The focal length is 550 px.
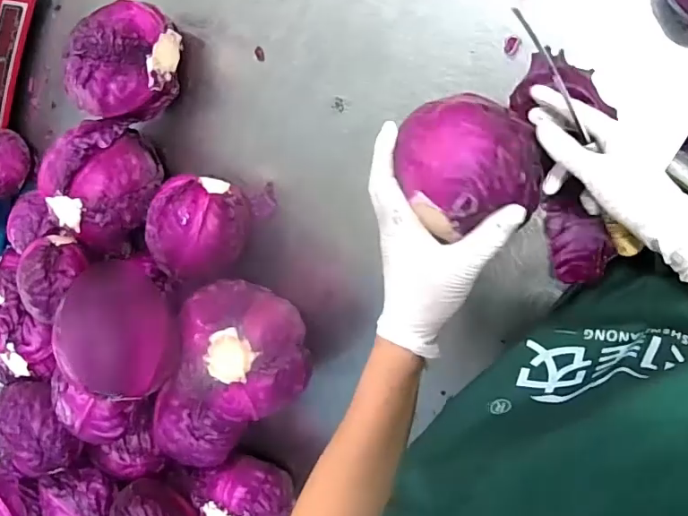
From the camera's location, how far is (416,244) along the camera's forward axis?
376 millimetres

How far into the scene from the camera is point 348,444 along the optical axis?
373mm

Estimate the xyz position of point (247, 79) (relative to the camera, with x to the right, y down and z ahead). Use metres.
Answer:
(-0.100, -0.178, 0.531)

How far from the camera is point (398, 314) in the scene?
38.1cm

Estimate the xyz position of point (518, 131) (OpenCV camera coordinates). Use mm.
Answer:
(122, -89, 368)

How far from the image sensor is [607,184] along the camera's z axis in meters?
0.336

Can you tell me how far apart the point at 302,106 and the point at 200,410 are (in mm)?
324

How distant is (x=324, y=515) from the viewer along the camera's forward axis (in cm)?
36.4

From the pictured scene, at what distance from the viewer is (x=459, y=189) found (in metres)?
0.355

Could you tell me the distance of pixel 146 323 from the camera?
429mm

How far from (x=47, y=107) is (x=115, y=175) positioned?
0.287 meters

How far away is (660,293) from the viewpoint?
0.372m

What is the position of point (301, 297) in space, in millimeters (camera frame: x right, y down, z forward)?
(-45, 42, 578)

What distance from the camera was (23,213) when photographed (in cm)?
62.3
